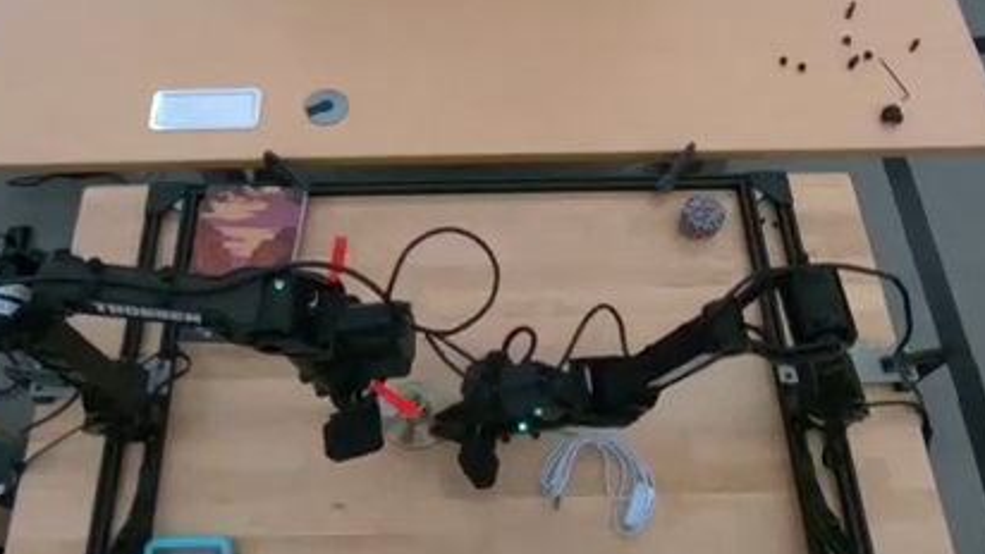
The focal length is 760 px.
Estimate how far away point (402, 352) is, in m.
0.726
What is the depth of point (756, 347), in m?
0.718
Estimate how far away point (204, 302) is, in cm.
66.9
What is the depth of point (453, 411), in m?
1.001
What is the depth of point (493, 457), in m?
0.918
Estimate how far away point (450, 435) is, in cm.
97.6
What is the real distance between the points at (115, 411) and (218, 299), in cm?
32.1
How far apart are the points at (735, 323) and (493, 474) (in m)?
0.343
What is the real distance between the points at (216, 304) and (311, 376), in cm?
14.6
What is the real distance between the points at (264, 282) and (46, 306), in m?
0.180
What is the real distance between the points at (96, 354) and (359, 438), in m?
0.315
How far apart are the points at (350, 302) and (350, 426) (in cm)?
14.9
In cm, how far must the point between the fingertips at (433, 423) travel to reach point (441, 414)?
1.6
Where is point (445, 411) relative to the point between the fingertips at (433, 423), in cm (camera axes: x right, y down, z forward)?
1.6, -1.6, -0.4
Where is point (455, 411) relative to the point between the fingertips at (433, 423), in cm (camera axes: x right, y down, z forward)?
2.8, -1.7, -0.6
